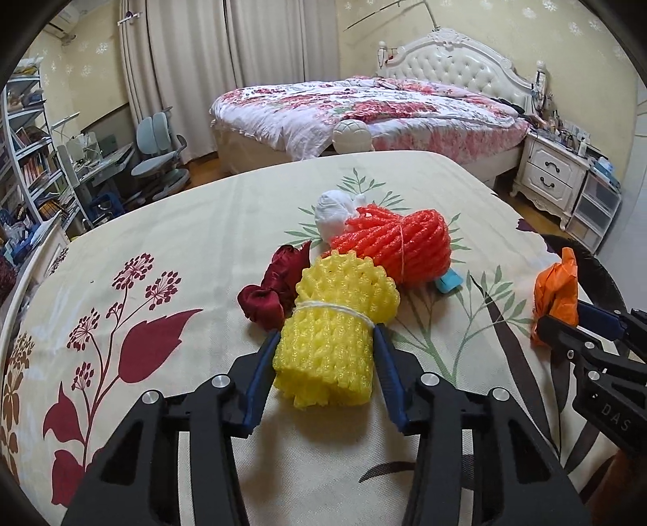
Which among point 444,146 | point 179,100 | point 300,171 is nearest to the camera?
point 300,171

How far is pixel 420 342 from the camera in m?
0.14

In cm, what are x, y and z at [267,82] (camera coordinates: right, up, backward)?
(-64.1, 212.4, -214.2)

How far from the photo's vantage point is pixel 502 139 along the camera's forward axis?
0.96 metres

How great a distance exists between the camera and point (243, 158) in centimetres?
139.0

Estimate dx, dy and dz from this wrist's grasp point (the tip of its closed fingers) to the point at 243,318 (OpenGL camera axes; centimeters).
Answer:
(-5.4, 0.4, -2.7)

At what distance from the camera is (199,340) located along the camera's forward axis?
5.77 inches

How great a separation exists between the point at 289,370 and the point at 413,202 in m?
0.22

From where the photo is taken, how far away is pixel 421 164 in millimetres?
319

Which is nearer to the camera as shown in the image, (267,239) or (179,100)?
(267,239)

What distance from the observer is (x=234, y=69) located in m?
1.85

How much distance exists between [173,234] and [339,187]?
19.7 cm

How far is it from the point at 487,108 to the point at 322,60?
2264 mm

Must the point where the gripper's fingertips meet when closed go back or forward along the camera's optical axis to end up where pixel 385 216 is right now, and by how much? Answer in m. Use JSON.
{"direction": "forward", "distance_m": 0.020}

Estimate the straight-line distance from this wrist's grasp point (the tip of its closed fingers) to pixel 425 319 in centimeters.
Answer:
6.5

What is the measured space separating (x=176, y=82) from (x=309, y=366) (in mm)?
2875

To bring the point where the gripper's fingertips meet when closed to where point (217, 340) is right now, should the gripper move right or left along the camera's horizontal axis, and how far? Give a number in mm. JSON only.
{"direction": "left", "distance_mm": 69}

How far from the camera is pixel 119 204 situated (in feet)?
4.30

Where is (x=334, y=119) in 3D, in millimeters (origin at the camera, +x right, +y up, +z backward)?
(24, 382, -541)

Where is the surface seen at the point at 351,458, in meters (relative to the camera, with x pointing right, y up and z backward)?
(0.013, -0.089, -0.094)

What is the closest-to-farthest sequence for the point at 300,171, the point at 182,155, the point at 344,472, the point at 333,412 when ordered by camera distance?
the point at 344,472 < the point at 333,412 < the point at 300,171 < the point at 182,155

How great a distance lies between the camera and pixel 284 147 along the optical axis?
61.5 cm

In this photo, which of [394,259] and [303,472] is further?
[394,259]

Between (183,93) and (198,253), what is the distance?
2701 mm

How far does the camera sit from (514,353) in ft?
0.39

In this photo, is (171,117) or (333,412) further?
(171,117)

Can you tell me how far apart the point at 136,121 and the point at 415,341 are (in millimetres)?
2857
